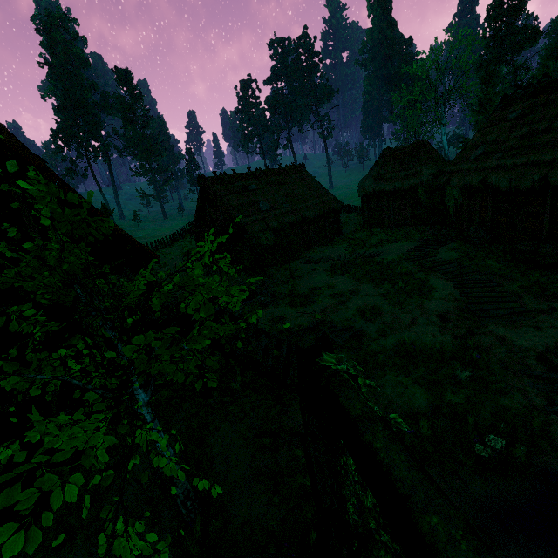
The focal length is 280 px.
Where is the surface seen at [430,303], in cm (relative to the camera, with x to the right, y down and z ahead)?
(554, 91, 1022)

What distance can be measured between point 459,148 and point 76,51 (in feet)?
245

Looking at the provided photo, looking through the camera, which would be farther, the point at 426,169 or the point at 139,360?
the point at 426,169

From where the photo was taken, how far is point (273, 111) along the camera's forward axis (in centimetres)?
6512

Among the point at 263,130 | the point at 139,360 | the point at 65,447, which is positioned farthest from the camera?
the point at 263,130

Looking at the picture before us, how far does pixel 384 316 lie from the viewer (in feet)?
33.0

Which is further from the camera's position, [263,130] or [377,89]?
[377,89]

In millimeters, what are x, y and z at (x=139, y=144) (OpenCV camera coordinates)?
(-33489, -32439, 67188)

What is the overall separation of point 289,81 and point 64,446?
79480 mm

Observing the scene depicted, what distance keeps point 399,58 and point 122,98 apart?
207ft

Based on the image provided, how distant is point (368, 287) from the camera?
42.1 ft

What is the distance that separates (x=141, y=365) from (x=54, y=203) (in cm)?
179

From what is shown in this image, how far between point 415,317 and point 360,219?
22.6 m

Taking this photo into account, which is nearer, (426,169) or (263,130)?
(426,169)

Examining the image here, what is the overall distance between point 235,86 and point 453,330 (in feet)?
259

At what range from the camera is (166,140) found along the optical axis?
2931 inches

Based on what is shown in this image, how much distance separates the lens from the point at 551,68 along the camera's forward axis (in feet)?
149

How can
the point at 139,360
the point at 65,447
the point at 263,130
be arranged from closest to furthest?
the point at 65,447 → the point at 139,360 → the point at 263,130

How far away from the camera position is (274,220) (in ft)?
74.2

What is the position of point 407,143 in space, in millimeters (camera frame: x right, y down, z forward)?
(33648, -35473, 73000)

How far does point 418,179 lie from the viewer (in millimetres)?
21547

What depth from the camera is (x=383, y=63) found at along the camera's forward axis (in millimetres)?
69438

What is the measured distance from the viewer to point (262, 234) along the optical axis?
2219 cm
